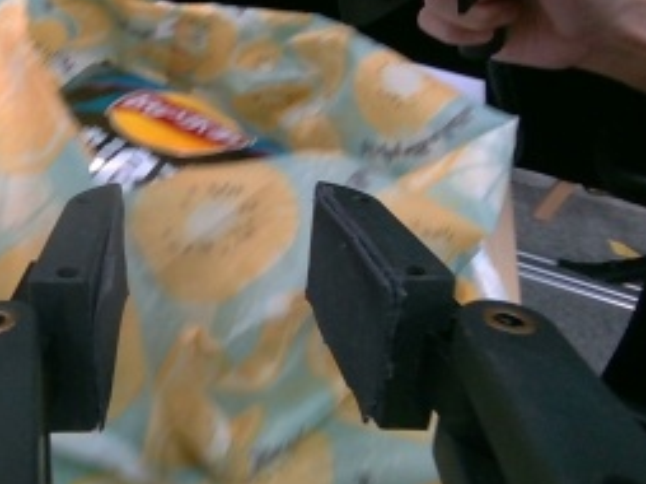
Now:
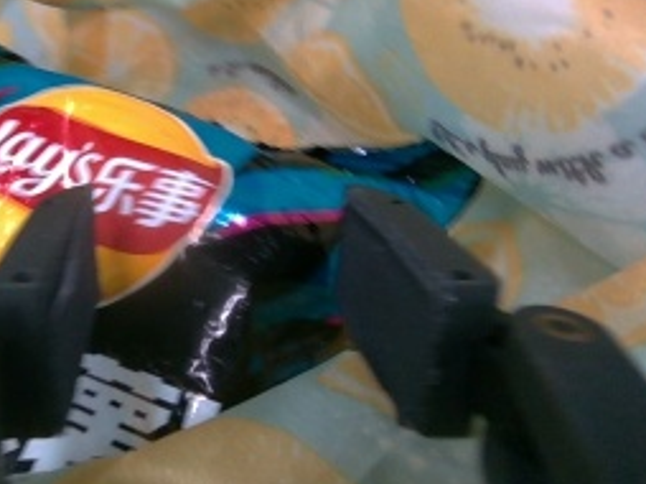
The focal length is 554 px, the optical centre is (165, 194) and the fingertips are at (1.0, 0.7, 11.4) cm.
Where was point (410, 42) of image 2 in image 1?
[356, 103]
